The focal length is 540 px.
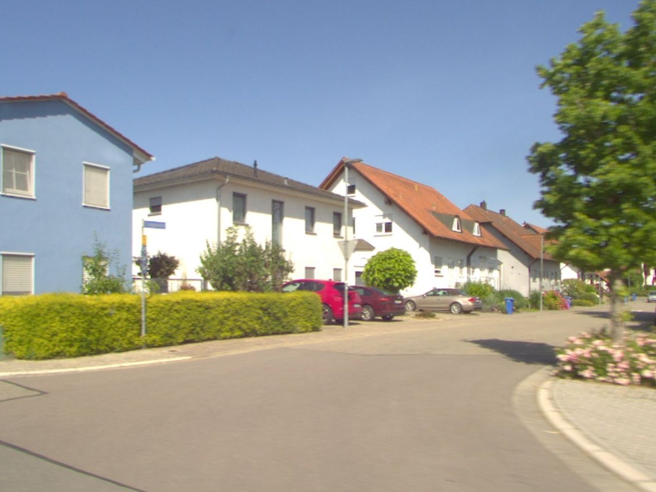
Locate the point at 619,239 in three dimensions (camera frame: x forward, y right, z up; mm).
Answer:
(8913, 4502, 81)

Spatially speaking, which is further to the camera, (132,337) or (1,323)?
(132,337)

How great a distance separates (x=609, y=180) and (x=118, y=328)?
917 cm

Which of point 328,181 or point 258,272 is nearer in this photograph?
point 258,272

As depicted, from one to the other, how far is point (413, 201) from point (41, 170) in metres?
31.0

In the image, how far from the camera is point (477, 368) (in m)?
10.5

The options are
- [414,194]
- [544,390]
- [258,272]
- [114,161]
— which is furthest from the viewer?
[414,194]

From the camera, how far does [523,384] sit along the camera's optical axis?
8.93 m

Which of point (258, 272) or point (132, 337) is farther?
point (258, 272)

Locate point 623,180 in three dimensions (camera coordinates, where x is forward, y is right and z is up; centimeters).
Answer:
(869, 443, 93)

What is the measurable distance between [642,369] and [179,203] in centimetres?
1864

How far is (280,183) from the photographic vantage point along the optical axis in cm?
2876

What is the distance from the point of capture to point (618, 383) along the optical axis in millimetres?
8388

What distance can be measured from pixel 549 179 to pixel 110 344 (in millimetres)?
9146

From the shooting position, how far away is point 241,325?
1376cm

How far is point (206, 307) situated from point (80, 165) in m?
6.72

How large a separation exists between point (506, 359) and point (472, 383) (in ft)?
11.5

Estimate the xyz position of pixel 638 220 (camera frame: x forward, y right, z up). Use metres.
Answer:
(8.80, 4.71, 0.37)

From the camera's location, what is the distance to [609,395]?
777 cm

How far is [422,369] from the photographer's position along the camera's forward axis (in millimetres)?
9908

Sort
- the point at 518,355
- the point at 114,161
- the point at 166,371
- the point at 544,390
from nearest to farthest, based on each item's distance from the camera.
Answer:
the point at 544,390
the point at 166,371
the point at 518,355
the point at 114,161

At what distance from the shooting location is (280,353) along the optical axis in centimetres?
1197

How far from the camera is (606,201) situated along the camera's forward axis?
31.0 ft
